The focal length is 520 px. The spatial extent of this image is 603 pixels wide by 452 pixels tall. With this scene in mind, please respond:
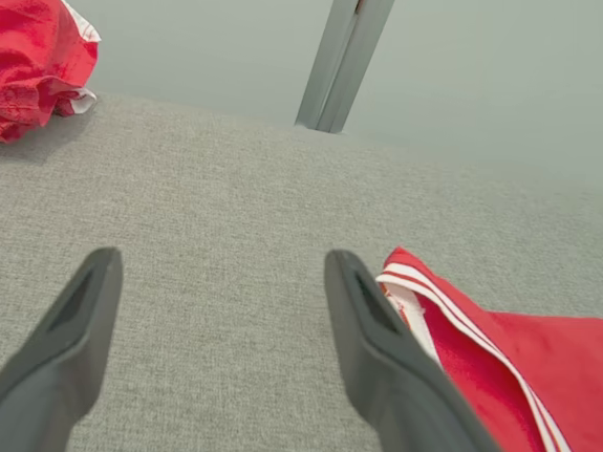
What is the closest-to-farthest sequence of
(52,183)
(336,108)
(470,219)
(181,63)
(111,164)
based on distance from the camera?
1. (52,183)
2. (111,164)
3. (470,219)
4. (181,63)
5. (336,108)

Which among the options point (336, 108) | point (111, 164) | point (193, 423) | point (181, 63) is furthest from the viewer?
point (336, 108)

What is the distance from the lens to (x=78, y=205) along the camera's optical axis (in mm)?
276

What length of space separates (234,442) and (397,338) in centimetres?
13.9

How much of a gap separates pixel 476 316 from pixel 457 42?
0.581 metres

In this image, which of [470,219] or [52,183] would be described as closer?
[52,183]

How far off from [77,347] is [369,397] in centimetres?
4.7

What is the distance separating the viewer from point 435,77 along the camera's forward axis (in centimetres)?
77.4

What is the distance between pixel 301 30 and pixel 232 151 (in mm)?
390

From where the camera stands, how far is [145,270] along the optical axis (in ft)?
0.826

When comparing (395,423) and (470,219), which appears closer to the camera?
(395,423)

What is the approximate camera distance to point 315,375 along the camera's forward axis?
0.771 feet

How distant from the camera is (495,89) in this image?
0.798 metres

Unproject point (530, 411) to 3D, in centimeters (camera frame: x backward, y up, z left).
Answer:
(-22.9, -7.8, -9.4)

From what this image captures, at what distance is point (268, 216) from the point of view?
0.320 m

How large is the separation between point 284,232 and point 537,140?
2.200 ft

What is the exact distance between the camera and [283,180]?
0.364 metres

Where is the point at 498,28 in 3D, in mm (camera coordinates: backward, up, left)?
(-745, 265, -261)

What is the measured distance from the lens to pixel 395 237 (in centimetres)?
34.5

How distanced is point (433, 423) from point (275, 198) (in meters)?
0.273

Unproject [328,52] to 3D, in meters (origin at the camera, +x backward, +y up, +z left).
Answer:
(-0.732, 0.239, -0.036)

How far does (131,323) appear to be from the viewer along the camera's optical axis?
224 millimetres

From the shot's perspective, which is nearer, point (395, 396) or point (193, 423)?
point (395, 396)
